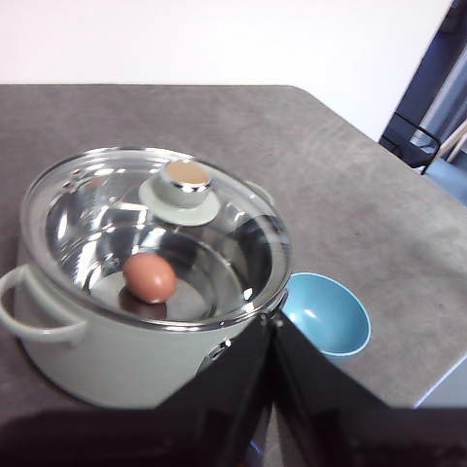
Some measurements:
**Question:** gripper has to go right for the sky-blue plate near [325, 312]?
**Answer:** Yep.

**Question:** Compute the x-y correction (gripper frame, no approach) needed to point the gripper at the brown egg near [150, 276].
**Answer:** 11.4 cm to the left; 11.2 cm down.

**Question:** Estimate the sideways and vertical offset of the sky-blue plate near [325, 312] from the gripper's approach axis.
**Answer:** 6.8 cm to the right; 21.2 cm down.

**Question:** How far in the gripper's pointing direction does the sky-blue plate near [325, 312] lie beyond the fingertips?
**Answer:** About 36.4 cm.

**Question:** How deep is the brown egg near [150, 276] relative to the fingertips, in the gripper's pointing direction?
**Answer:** About 26.2 cm.

